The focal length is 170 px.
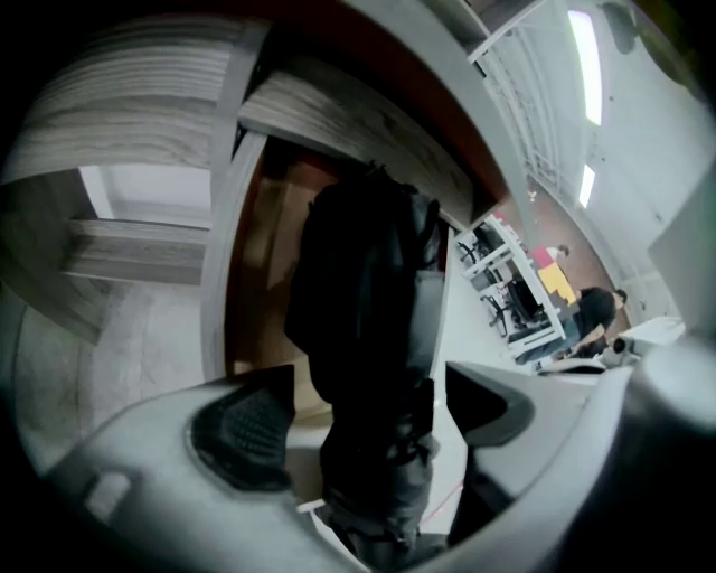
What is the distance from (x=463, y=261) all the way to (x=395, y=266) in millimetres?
2959

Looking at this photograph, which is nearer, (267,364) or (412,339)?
(412,339)

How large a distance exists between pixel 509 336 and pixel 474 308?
1266 mm

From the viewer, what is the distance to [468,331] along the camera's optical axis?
1.581 meters

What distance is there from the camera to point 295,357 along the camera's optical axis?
0.434ft

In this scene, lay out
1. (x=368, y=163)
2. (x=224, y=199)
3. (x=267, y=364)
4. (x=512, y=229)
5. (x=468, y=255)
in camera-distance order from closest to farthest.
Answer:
(x=224, y=199) → (x=368, y=163) → (x=267, y=364) → (x=512, y=229) → (x=468, y=255)

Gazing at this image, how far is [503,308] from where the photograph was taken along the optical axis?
2088 mm

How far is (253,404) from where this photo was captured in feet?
0.210

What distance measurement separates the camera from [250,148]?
2.43 inches

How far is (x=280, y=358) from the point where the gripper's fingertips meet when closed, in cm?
7.8

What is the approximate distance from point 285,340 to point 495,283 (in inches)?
112.99

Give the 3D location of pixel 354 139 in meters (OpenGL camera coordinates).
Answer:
(-0.005, 0.086, -0.082)

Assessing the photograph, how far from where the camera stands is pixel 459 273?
215.6cm

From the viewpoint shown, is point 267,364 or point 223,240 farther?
point 267,364

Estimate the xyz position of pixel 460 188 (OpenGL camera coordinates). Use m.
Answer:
(0.096, 0.096, -0.141)

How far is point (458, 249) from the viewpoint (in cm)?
266.5

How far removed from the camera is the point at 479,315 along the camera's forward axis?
1.930 metres

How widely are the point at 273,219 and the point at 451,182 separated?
0.157 metres

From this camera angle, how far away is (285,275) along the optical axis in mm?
124

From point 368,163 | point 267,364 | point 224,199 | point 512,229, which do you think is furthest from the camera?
point 512,229

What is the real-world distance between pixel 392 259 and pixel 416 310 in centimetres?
2.8

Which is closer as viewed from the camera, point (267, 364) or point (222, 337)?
point (222, 337)

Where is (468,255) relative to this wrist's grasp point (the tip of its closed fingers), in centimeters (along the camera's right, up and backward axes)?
(189.9, 57.6, -265.3)

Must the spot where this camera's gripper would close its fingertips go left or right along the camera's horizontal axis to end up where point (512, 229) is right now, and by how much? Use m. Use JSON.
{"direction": "right", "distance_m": 1.966}

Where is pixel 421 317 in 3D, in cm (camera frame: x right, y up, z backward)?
(2.9, -1.7, -8.2)

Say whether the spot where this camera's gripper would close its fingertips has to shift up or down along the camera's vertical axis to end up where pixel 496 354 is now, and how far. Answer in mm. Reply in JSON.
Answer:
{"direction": "down", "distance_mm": 849}

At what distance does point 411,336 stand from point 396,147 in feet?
0.398
